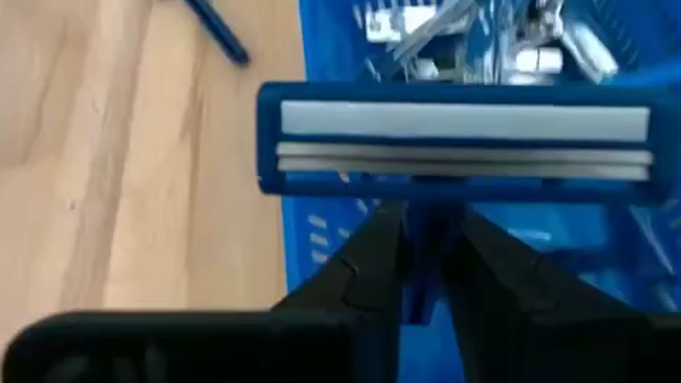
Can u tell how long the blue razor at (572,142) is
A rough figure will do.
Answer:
Looks like 0.06 metres.
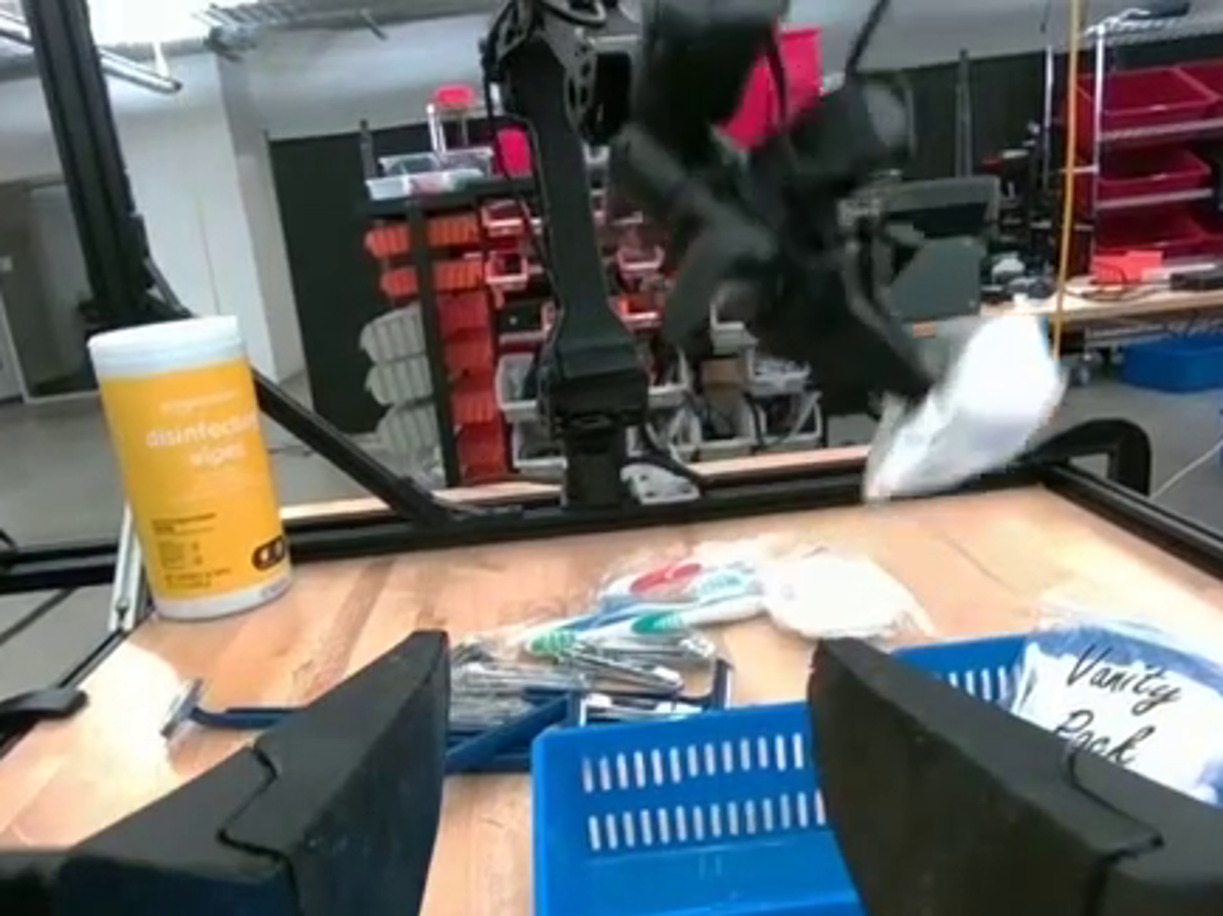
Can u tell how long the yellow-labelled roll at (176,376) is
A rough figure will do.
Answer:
Looks like 0.21 metres.
